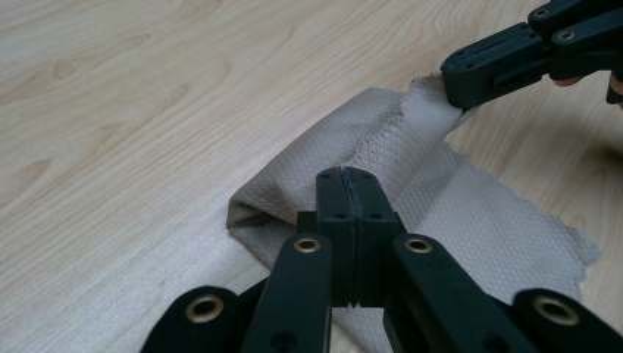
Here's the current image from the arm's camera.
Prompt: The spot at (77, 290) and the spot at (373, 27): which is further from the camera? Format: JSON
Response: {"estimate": "spot at (373, 27)"}

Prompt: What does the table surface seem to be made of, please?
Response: Light wood or wood-effect laminate

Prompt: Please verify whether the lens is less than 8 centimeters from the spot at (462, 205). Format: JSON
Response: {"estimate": false}

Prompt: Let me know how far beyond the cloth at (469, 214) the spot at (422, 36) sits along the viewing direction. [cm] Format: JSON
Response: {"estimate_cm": 8.9}

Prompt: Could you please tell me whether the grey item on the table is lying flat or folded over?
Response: Partly folded over

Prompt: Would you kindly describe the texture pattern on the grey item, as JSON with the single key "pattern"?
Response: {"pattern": "small diamond grid"}

